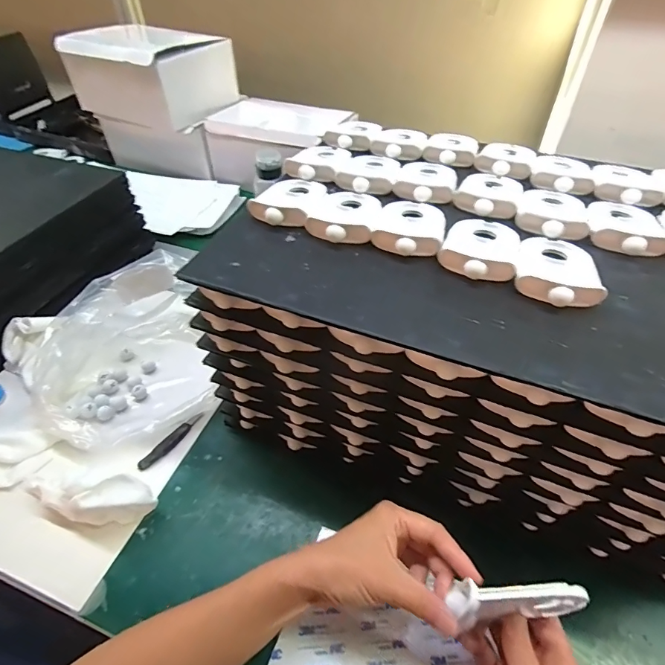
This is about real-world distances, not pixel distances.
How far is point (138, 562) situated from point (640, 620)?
0.438m

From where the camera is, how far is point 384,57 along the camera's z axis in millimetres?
1770

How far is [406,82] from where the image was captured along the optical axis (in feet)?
5.934

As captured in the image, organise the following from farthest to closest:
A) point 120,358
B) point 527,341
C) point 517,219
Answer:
point 120,358 > point 517,219 > point 527,341

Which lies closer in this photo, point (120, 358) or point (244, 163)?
point (120, 358)

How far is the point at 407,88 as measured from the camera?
1.821 metres

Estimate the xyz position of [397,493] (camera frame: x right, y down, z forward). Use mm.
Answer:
(66, 163, 429)

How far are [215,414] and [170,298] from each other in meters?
0.184

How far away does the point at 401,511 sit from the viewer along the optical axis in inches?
13.20

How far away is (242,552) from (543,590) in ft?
0.835

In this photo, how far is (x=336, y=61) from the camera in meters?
1.829

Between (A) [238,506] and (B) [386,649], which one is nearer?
(B) [386,649]

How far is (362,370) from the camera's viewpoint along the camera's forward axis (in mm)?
327

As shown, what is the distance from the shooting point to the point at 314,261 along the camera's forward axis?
0.350 meters

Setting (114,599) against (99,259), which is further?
(99,259)

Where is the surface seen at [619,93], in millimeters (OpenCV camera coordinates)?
(720, -601, 1061)

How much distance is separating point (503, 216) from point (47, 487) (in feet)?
1.637

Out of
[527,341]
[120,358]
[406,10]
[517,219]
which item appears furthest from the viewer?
[406,10]

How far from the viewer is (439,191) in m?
0.404

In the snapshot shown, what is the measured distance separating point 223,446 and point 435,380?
0.901 ft

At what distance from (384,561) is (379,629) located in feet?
0.283

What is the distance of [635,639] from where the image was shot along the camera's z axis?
348mm

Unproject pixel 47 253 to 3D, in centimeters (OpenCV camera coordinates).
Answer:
(-38.2, -10.6, 56.6)
